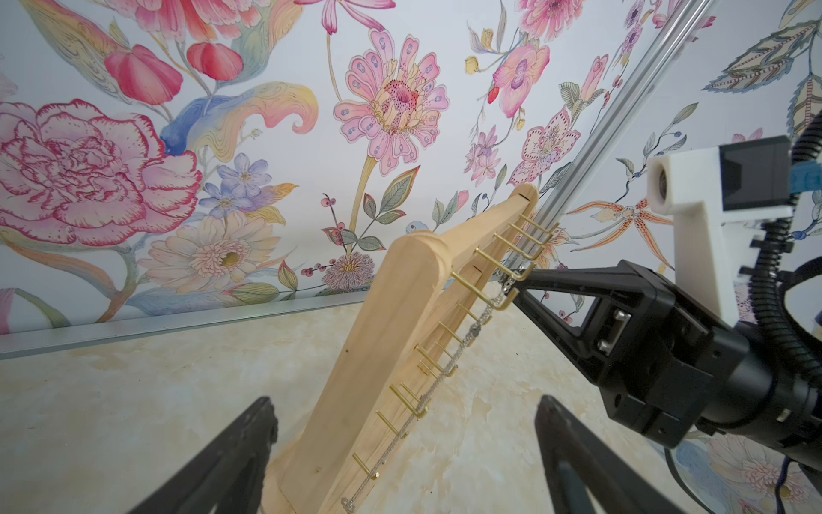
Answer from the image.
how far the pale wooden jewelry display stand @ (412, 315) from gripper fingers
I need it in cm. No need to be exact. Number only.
3

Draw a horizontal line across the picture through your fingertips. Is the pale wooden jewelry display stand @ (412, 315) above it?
yes

